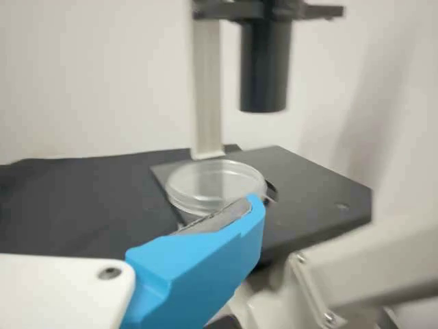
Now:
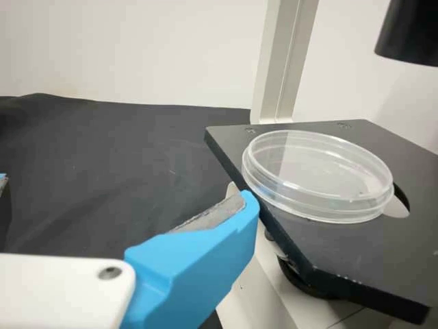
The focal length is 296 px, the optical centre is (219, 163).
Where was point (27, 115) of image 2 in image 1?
[14, 180]
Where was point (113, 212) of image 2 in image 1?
[98, 249]
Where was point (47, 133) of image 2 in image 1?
[34, 193]
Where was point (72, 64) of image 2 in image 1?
[51, 129]
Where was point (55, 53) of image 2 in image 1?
[35, 121]
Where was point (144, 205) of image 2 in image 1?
[124, 238]
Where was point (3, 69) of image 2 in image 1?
out of view
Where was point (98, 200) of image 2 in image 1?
[83, 241]
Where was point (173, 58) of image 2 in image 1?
[141, 109]
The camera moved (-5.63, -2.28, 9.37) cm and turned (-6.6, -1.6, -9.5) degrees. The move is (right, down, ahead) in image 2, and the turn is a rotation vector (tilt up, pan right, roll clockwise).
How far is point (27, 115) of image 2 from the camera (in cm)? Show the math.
Same point in image 1: (14, 180)
Lens distortion: small
With the camera's turn undone = (14, 180) rotated by (6.6, 1.6, 9.5) degrees = (28, 113)
Parallax in y = 113 - 115 = -2 px, too small to triangulate
Estimated depth ~ 77.9 cm
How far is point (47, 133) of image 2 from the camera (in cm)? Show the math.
Same point in image 1: (34, 193)
Lens distortion: small
With the camera's turn undone = (34, 193) rotated by (6.6, 1.6, 9.5) degrees = (46, 129)
Parallax in y = 129 - 133 = -4 px, too small to triangulate
Estimated depth ~ 70.1 cm
